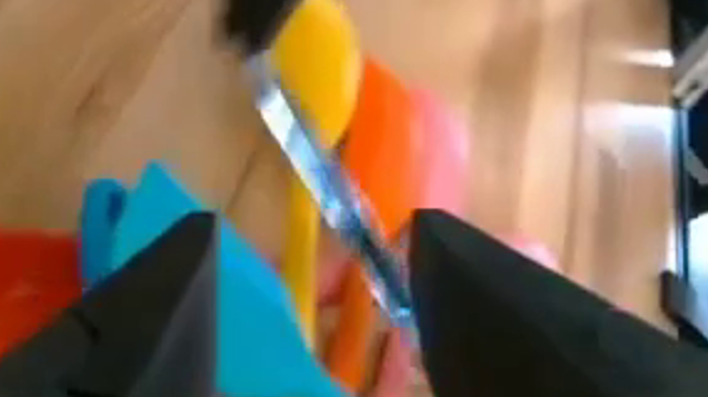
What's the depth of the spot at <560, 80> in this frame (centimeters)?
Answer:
44.6 cm
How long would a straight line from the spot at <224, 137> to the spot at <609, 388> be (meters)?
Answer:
0.196 m
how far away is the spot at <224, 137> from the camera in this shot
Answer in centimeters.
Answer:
24.9 cm
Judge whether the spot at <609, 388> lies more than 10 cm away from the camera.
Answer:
no
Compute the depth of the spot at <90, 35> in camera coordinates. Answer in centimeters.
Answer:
22.0 cm
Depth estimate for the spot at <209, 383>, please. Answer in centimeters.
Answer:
9.6 cm
